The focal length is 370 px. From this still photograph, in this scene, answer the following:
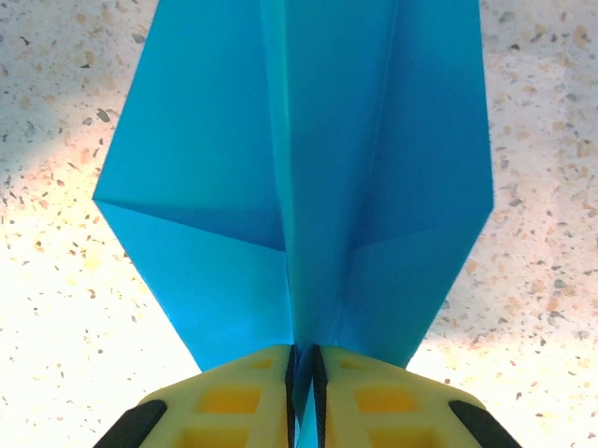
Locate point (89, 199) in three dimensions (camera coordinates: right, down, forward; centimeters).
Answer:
(-7.1, -1.0, 12.2)

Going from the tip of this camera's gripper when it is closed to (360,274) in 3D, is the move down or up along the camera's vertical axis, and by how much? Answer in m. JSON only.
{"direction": "up", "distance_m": 0.023}

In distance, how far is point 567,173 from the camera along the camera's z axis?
0.102 m

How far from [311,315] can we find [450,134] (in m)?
0.050

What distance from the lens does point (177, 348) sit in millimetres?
126

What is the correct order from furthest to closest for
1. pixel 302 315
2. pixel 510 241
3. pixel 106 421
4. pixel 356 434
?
pixel 106 421 > pixel 510 241 > pixel 302 315 > pixel 356 434

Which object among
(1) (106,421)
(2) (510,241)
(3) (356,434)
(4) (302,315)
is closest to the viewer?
(3) (356,434)

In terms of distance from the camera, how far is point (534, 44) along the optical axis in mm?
98

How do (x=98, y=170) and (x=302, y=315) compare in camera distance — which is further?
(x=98, y=170)

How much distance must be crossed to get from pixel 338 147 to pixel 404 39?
28 millimetres

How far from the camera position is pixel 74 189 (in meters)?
0.122

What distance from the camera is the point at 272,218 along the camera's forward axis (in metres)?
0.086

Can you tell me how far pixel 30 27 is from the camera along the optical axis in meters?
0.115

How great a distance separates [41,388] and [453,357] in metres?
0.149

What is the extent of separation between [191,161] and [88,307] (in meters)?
0.080

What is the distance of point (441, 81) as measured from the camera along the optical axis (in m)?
0.078

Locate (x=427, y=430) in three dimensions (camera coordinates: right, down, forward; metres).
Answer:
(0.020, 0.032, 0.056)

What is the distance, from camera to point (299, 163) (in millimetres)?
72

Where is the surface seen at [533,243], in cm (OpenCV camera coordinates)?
(6.8, 0.4, 10.6)

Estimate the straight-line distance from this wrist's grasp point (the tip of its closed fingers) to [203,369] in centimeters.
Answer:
3.1

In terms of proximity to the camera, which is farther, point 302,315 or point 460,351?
point 460,351

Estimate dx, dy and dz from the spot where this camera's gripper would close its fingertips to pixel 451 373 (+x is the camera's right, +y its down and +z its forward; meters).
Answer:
(0.047, 0.012, 0.022)

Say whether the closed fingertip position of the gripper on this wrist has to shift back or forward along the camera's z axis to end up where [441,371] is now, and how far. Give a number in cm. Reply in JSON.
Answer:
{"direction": "forward", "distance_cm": 2.2}

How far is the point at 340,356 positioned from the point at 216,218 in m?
0.042

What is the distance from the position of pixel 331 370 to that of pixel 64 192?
0.350ft

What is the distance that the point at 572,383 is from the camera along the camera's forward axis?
11.1cm

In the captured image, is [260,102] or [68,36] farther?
[68,36]
